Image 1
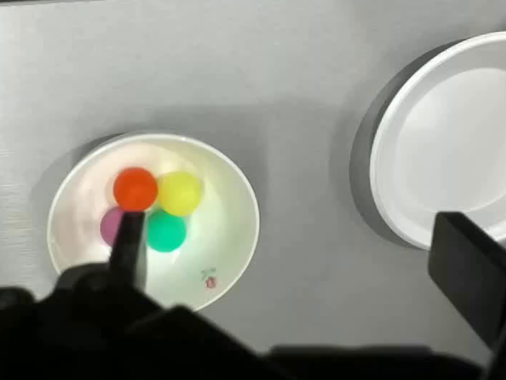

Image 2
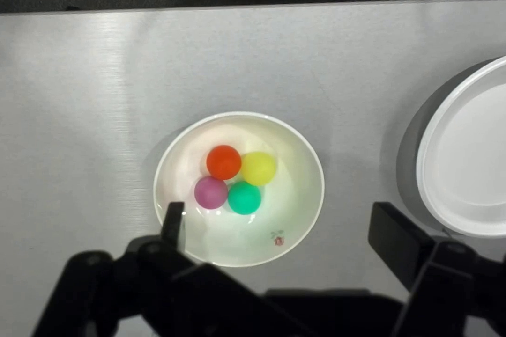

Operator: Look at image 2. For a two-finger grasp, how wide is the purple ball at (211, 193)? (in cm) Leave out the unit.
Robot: 3.9
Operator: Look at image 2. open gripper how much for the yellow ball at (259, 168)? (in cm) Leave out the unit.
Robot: 3.9
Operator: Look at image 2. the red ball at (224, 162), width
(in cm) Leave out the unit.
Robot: 3.9
